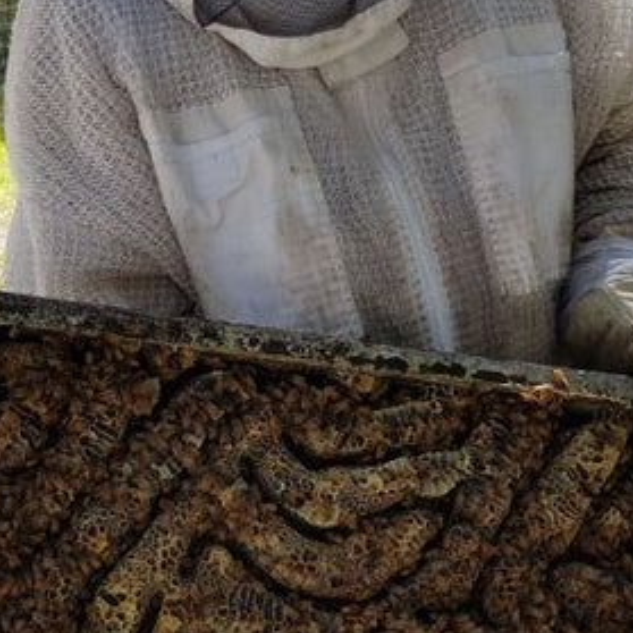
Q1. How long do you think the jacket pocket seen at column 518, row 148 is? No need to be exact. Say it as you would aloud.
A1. Twenty-one centimetres.

